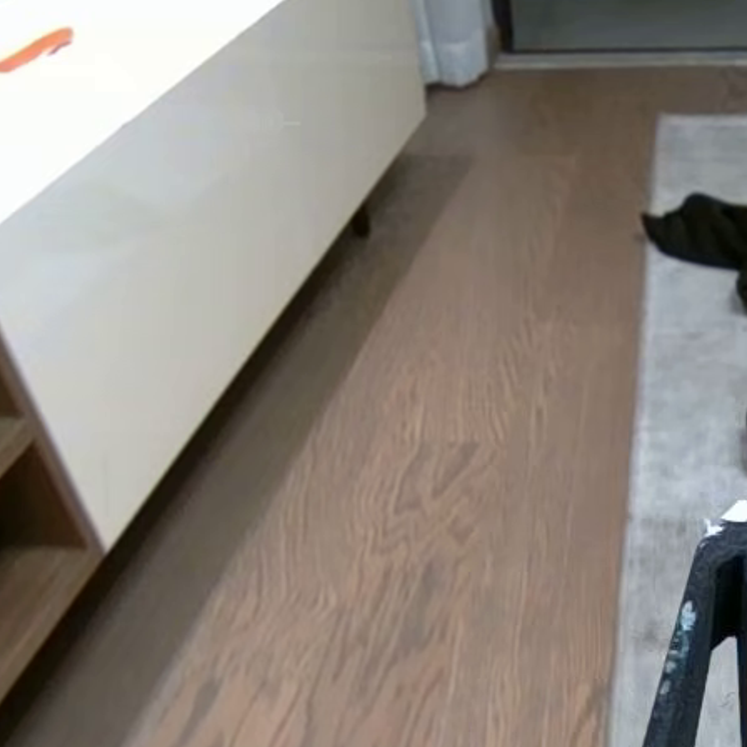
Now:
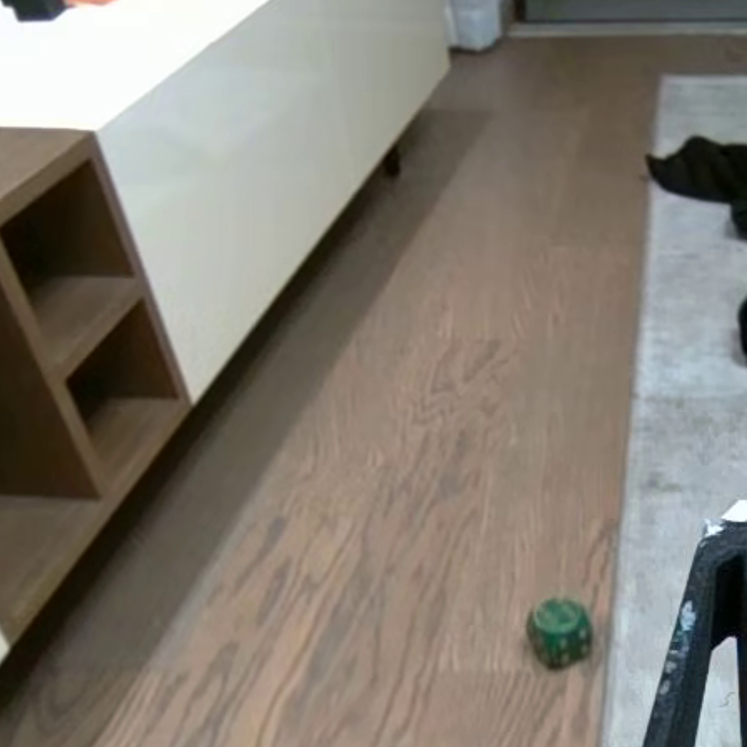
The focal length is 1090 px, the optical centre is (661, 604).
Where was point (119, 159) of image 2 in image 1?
[0, 280]
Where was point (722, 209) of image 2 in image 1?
[727, 277]
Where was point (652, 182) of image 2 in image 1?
[649, 244]
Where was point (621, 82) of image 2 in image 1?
[615, 121]
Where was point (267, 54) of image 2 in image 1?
[201, 127]
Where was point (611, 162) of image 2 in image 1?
[603, 218]
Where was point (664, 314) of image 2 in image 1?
[662, 409]
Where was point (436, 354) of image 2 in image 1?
[403, 461]
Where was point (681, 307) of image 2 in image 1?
[681, 401]
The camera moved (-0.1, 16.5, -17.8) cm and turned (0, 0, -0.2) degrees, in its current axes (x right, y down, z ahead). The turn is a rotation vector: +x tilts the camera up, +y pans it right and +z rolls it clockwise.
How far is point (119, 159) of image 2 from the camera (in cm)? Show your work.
Match in image 1: (0, 280)
Lens distortion: small
With the camera's turn undone = (0, 280) rotated by (0, 0, 0.2) degrees = (1, 278)
Parallax in y = 278 - 159 = 119 px
Pixels from centre = 278 - 604 = -326 px
Depth = (focal length * move down - pixels from centre * move ahead) / parallax = (1090 * 16.5 - (-326) * (-17.8)) / 119 = (17985 - 5802.8) / 119 = 12182.2 / 119 = 102.4 cm
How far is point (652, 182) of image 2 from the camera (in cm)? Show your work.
Match in image 1: (649, 244)
Lens distortion: small
With the camera's turn undone = (649, 244) rotated by (0, 0, 0.2) degrees = (650, 244)
Parallax in y = 244 - 182 = 62 px
Pixels from centre = 244 - 604 = -360 px
Depth = (focal length * move down - pixels from centre * move ahead) / parallax = (1090 * 16.5 - (-360) * (-17.8)) / 62 = (17985 - 6408) / 62 = 11577 / 62 = 186.7 cm
